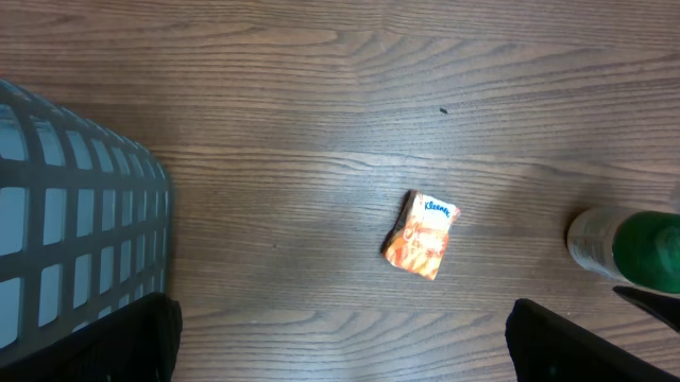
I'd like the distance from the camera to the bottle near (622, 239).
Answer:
11.5 inches
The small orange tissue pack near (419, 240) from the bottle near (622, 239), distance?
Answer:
6.7 inches
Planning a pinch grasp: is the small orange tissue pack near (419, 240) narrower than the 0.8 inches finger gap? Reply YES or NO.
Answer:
NO
